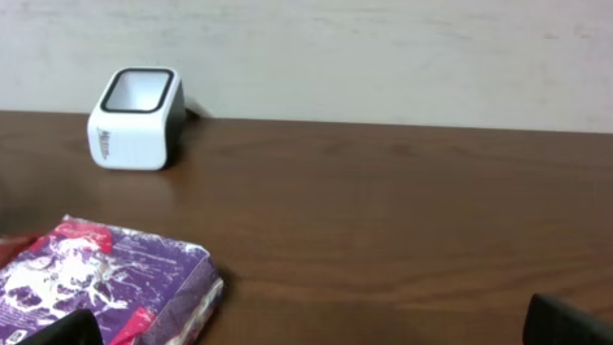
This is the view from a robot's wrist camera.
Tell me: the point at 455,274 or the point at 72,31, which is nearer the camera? The point at 455,274.
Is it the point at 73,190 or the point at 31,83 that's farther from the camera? The point at 31,83 is further away.
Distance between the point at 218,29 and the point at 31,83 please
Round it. I get 12 inches.
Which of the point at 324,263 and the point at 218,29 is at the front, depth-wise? I'd say the point at 324,263.
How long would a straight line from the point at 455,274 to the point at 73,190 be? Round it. Roughly 16 inches in a straight line.
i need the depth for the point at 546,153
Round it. 21 inches.
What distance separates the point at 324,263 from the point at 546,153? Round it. Around 14 inches.
